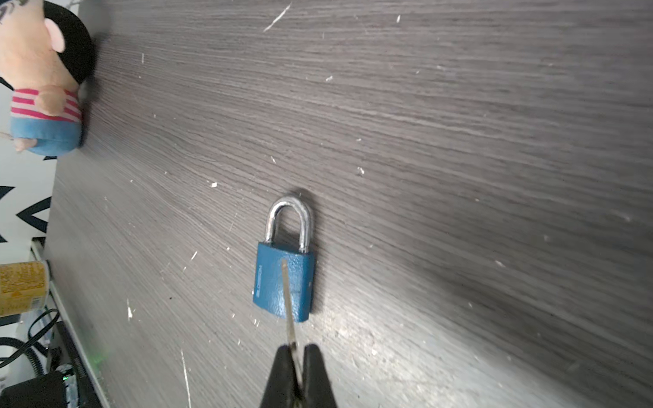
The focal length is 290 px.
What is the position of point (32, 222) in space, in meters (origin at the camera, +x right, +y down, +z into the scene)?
(-0.548, 0.032, 0.487)

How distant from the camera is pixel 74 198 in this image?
1.236 ft

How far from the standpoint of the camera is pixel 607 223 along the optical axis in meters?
0.11

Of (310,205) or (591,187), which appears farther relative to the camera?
(310,205)

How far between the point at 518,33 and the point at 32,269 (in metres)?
0.64

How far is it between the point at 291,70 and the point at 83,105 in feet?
1.22

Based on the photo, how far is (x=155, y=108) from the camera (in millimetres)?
263

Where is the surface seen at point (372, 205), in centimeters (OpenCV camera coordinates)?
(2.2, 0.1, 14.8)

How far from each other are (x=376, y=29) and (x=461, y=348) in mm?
144

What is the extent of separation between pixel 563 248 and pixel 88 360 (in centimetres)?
46.7

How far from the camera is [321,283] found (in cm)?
16.3

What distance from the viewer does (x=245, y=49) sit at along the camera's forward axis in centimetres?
19.9

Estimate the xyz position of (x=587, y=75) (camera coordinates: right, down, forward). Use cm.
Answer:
(8.9, -4.2, 10.9)

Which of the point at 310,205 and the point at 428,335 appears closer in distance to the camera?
the point at 428,335

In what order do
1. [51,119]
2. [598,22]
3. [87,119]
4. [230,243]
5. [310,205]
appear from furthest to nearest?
[87,119]
[51,119]
[230,243]
[310,205]
[598,22]

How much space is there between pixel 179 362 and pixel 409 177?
0.23 meters

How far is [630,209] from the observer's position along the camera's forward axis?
0.340 feet

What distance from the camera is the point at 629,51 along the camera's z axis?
0.10 meters

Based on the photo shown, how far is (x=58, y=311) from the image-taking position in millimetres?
360

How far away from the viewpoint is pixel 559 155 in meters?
0.11

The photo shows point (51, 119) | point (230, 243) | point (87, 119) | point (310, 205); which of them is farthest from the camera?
point (87, 119)

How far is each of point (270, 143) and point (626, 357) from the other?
17.5 centimetres

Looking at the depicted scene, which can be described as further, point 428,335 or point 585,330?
point 428,335
